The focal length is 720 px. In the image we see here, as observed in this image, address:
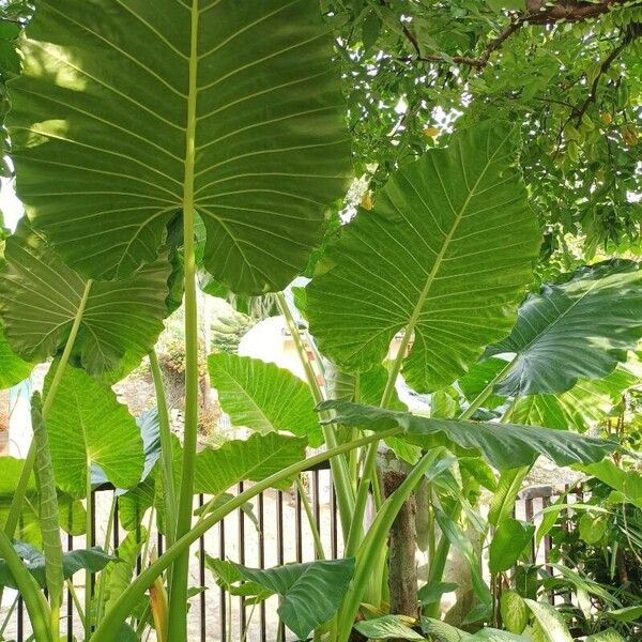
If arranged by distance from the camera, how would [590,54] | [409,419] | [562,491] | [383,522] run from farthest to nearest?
[562,491] → [590,54] → [383,522] → [409,419]

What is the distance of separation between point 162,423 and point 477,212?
75 centimetres

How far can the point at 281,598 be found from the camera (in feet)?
4.44

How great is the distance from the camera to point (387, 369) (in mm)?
2070

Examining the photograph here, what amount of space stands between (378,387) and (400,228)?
801 mm

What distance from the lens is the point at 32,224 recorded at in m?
1.09

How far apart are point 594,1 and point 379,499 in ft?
4.44

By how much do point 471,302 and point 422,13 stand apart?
1.82 feet

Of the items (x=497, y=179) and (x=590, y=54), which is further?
(x=590, y=54)

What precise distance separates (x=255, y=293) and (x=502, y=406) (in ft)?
3.94

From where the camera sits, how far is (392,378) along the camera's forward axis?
4.86ft

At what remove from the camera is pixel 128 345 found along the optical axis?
1628 mm

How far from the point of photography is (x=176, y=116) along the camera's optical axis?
0.98 meters

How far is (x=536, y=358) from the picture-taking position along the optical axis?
58.5 inches

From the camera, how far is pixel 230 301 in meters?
2.30

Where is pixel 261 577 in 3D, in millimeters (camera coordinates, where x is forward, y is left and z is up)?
(1354, 112, -485)

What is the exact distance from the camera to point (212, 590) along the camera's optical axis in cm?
384

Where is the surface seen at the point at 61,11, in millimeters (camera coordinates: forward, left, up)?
(834, 302, 361)

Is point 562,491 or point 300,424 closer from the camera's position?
point 300,424

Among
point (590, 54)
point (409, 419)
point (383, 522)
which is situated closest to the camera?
point (409, 419)

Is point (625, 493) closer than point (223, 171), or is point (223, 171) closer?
point (223, 171)

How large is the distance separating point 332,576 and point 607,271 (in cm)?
99

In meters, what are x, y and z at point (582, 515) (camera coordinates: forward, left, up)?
(2.55, -0.93, -0.69)
